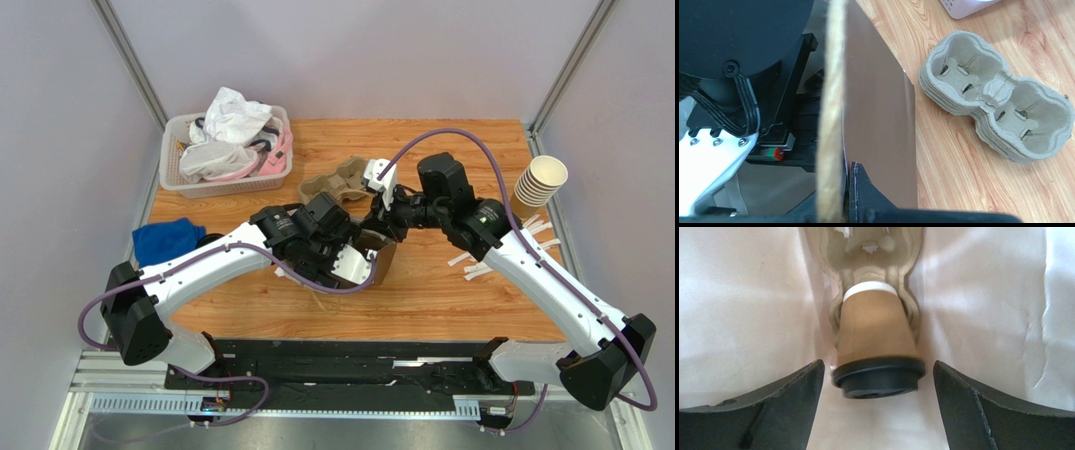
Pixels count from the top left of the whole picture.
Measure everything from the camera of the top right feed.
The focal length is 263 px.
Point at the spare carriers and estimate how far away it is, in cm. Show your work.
Position in the image: (996, 110)
Edges: (930, 53), (1062, 146)
Span in the image = √((1062 - 930)² + (146 - 53)²) = 161 px
True span ≈ 21.3 cm
Depth = focal length · true span / span in the image = 263 · 21.3 / 161 = 34.8 cm
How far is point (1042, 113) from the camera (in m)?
0.376
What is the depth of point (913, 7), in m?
0.473
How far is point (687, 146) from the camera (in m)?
0.178
